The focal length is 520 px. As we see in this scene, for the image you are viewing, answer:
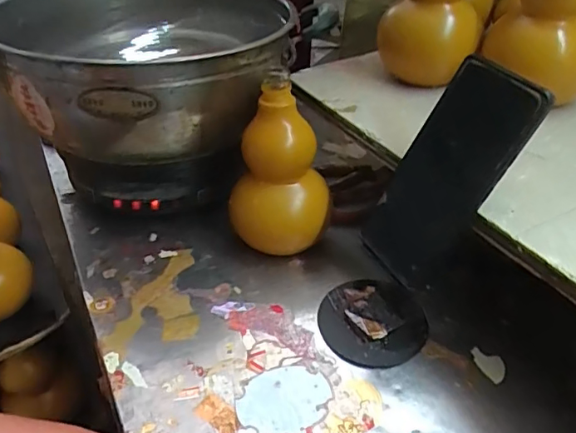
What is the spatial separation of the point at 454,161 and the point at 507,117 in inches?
1.83

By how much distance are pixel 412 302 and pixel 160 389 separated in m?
0.221

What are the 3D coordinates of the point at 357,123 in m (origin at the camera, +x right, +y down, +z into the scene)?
(0.063, -0.083, 0.471)

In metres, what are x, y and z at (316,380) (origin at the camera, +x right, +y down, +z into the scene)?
(0.022, 0.127, 0.410)

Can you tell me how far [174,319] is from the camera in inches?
17.88

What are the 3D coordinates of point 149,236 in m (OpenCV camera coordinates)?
(-0.145, 0.021, 0.549)

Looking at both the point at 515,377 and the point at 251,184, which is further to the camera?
the point at 251,184

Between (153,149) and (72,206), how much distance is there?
0.155 m

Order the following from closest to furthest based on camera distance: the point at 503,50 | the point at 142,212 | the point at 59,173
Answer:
the point at 503,50 → the point at 142,212 → the point at 59,173

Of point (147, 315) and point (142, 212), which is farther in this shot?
point (142, 212)

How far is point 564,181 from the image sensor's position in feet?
1.274

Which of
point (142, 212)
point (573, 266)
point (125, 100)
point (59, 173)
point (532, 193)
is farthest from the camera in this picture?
point (59, 173)

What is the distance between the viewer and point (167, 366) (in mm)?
415

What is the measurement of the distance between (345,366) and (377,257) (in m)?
0.092

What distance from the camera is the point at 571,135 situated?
44.1 cm

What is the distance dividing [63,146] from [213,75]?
0.168m

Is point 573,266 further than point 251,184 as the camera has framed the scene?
No

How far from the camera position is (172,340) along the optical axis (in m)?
0.437

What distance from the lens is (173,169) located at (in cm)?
51.8

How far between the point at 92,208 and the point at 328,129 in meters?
0.338

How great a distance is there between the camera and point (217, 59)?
43.2 centimetres

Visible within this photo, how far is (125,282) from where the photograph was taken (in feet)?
1.621

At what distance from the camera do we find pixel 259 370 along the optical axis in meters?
0.418
